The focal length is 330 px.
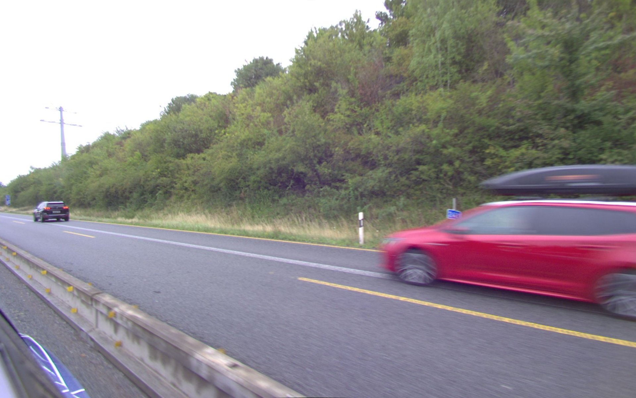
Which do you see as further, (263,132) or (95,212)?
(95,212)

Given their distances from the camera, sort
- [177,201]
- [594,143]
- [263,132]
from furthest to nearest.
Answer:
[177,201] > [263,132] > [594,143]

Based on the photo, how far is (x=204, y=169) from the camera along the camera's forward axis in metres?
22.7

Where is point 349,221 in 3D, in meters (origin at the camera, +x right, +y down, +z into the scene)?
(1.52, 0.95, 13.90)

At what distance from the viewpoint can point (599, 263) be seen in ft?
13.2

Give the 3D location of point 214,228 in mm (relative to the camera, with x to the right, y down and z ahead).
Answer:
(-5042, 1491, 16817)

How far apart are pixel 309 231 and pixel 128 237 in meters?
8.18

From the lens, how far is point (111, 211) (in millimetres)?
33520

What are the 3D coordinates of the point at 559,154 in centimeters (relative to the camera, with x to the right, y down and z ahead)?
(723, -123, 971)

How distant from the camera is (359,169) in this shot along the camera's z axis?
14795mm

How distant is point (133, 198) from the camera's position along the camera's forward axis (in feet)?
97.6

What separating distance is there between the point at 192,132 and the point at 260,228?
14.7 metres

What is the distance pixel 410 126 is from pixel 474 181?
15.0ft

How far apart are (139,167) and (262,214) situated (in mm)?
22240

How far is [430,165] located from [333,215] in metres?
4.57

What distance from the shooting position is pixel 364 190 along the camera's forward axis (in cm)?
1416

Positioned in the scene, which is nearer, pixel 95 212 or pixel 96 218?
pixel 96 218

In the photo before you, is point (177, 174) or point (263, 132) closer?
point (263, 132)

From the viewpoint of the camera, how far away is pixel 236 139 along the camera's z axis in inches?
829

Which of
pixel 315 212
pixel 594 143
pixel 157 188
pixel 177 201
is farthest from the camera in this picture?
pixel 157 188

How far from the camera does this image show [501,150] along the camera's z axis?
35.5ft

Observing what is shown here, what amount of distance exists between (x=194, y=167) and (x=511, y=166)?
2201cm

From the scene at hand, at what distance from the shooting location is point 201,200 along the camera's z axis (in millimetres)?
23197
